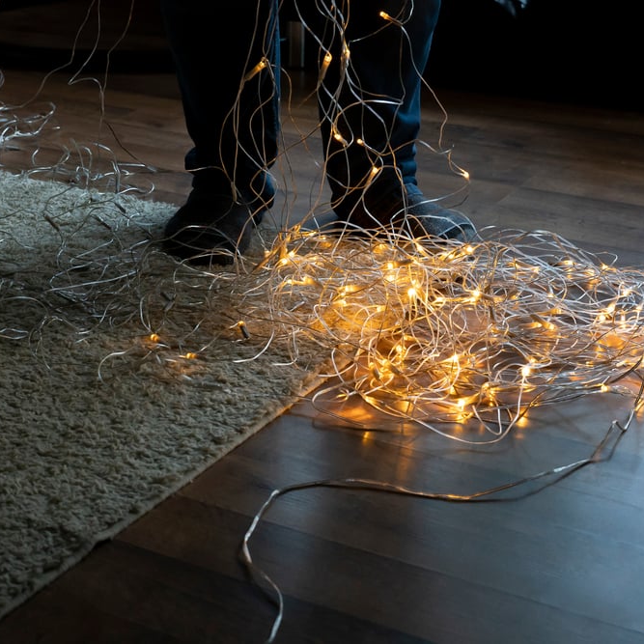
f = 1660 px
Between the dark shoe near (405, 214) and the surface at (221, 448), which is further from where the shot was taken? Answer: The dark shoe near (405, 214)
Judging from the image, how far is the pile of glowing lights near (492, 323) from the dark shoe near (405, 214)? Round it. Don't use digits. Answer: One foot
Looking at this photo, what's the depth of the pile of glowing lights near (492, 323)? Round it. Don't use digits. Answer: Nine feet
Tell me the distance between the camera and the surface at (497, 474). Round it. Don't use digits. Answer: Eight feet
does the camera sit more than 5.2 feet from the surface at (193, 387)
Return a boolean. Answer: True
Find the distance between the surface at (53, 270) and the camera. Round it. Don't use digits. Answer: Nine feet
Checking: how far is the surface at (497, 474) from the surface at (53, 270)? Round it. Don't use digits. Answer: Three feet
